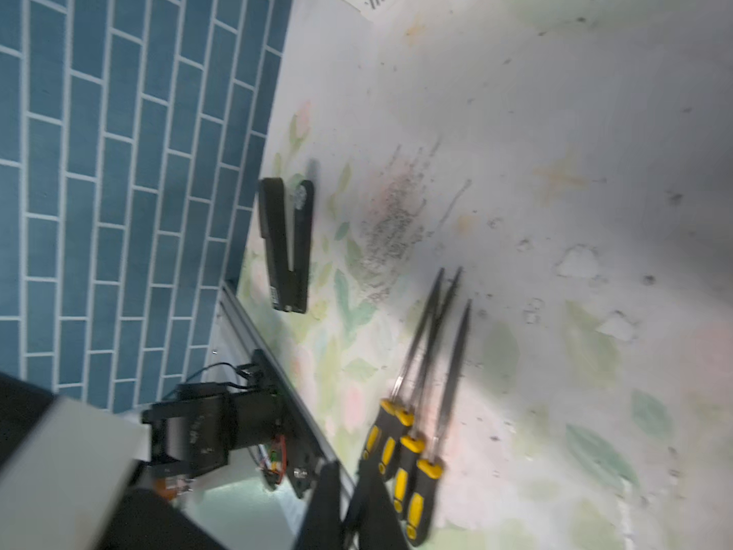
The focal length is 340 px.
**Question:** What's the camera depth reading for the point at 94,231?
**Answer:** 51.0 cm

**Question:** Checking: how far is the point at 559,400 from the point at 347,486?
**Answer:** 21.4 cm

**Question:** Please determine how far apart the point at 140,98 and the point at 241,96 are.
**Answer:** 15.1 cm

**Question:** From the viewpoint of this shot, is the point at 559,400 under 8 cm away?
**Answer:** no

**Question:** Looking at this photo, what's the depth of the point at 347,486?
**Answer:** 32.3 cm

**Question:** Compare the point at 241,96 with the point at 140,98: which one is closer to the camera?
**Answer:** the point at 140,98

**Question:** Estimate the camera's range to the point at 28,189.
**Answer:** 44.9 cm

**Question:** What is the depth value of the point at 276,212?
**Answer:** 39.3 cm

